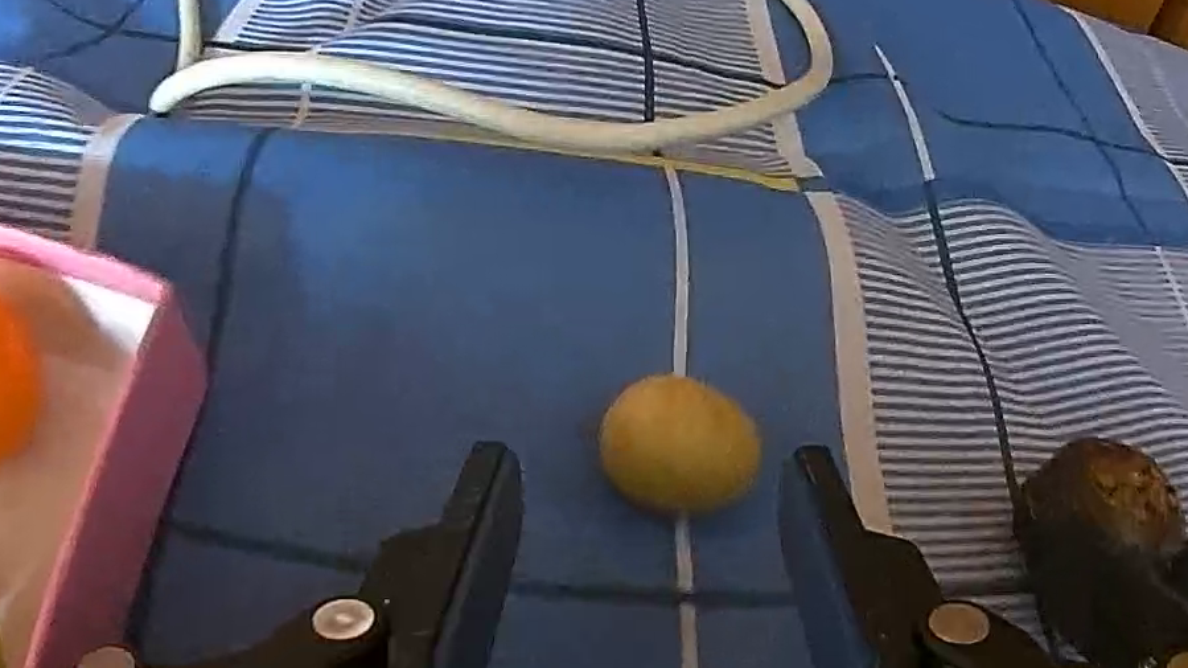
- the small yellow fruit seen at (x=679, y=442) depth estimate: 137 millimetres
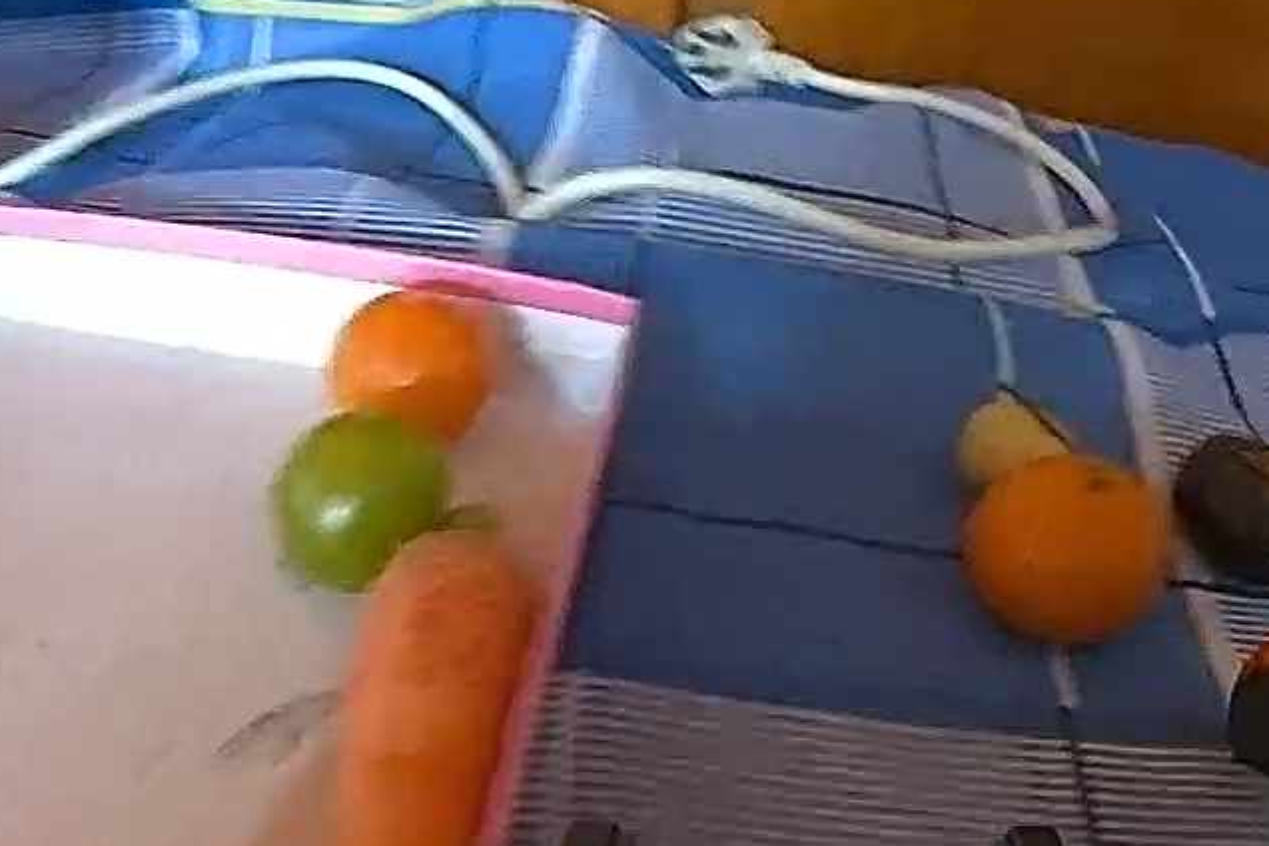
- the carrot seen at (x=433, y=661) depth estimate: 172 millimetres
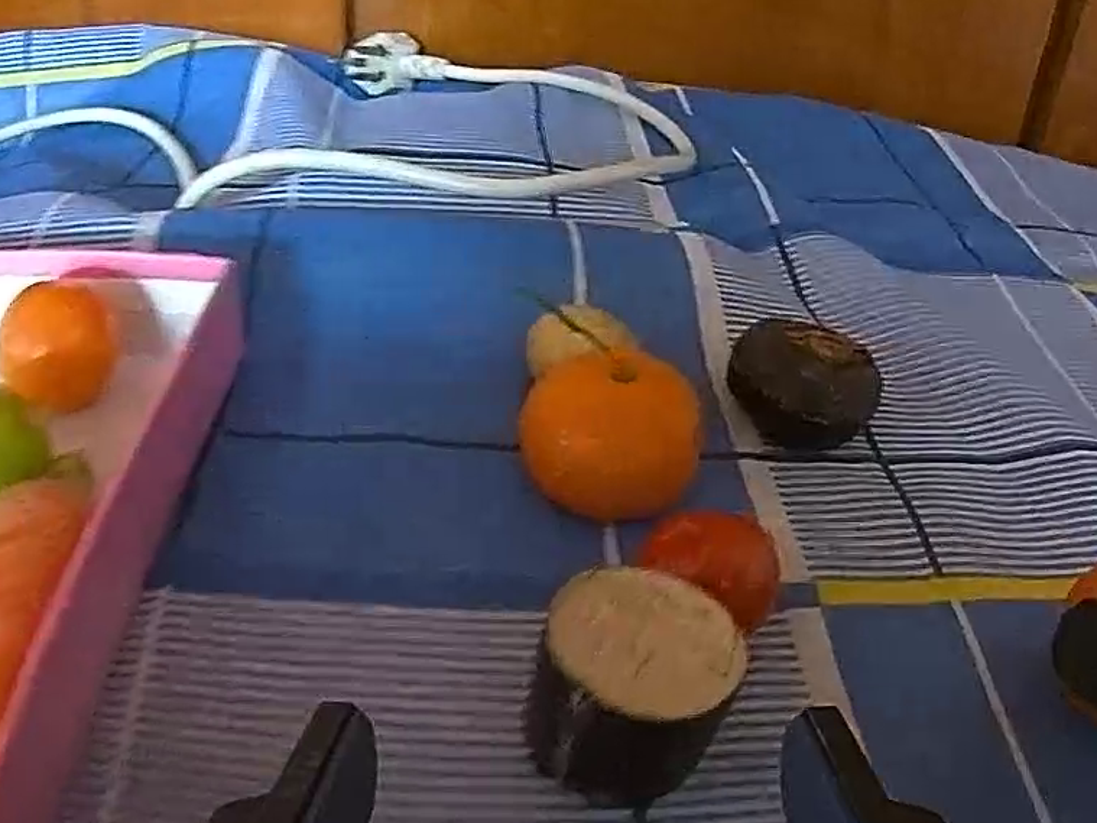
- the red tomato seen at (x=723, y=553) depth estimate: 166 millimetres
